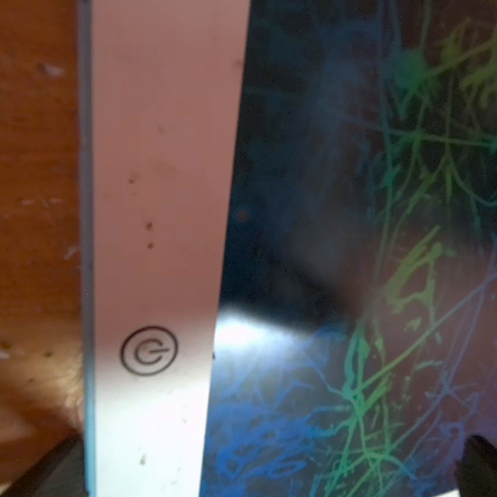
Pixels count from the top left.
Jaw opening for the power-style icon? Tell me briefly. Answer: It's about 1.3 centimetres across.
